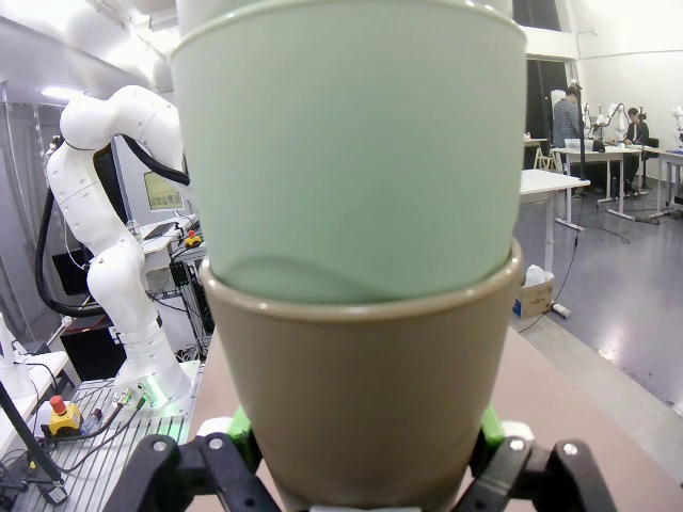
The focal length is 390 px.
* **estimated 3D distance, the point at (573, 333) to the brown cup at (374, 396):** 245.8 cm.
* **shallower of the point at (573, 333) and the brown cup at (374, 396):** The brown cup at (374, 396).
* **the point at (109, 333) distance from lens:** 191.0 cm.
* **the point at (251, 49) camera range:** 5.3 cm.
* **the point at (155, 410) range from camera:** 80.7 cm.
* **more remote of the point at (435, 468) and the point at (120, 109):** The point at (120, 109).
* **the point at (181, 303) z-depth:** 238.1 cm.
